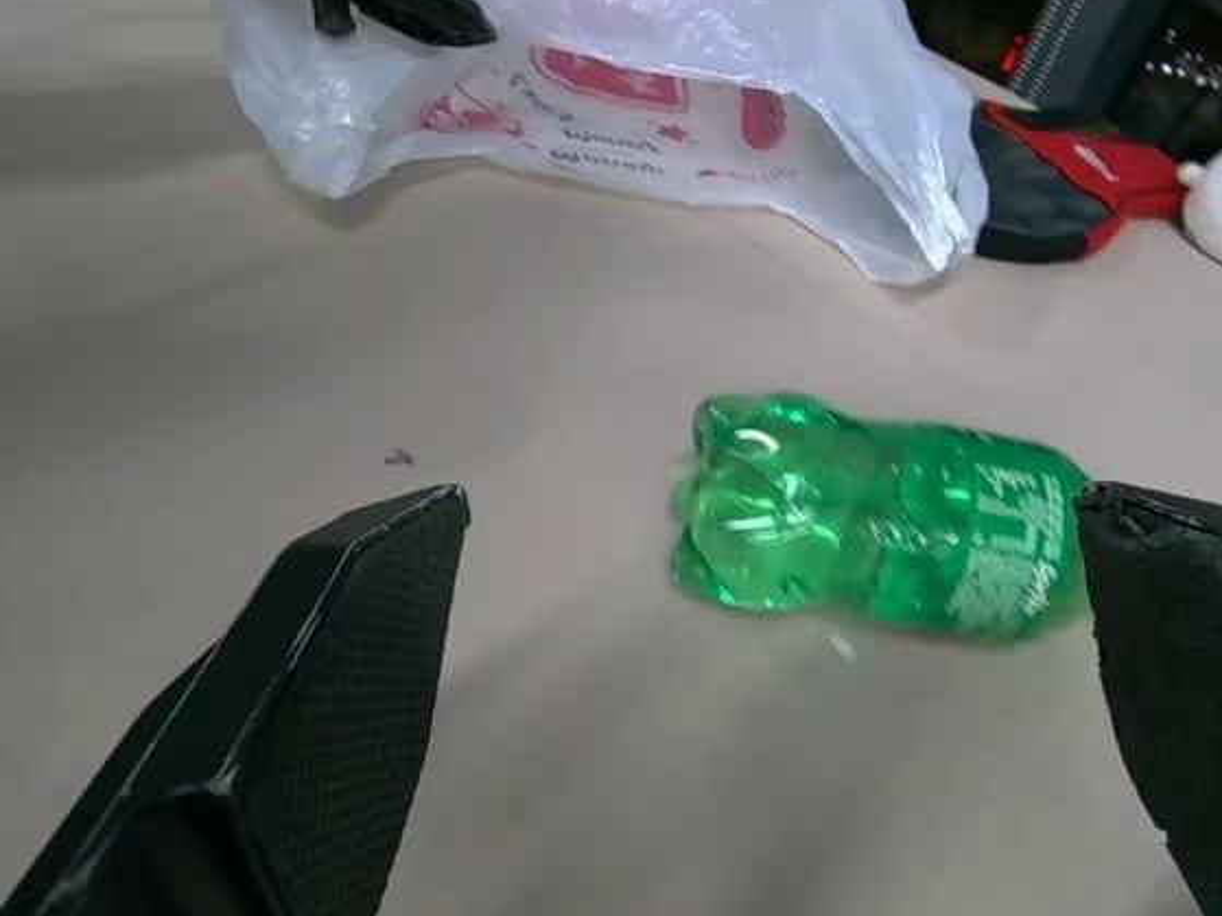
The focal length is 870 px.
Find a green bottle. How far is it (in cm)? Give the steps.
Position in the image: (897, 525)
Opposite edges: (872, 622), (897, 422)
Size in the image = √((897 - 872)² + (622 - 422)²) = 202 px
Actual size ≈ 5.6 cm
Distance = focal length · actual size / size in the image = 870 · 5.6 / 202 = 24.1 cm
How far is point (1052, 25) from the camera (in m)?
0.832
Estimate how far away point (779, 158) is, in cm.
43.6
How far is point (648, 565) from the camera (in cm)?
24.5
